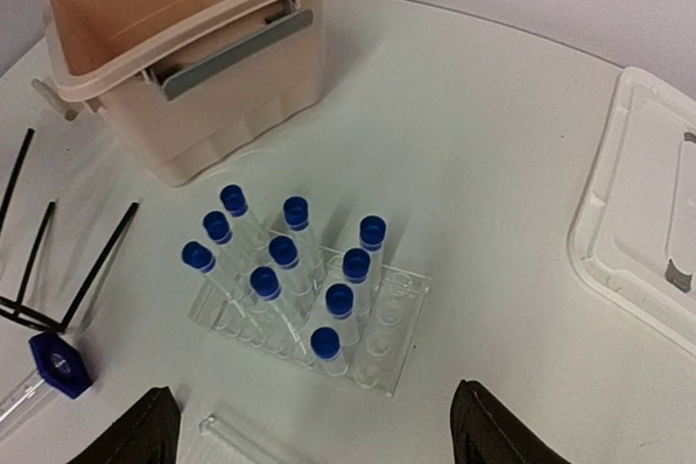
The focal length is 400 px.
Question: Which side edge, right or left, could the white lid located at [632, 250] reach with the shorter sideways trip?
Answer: right

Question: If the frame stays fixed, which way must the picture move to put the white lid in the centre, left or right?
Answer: left

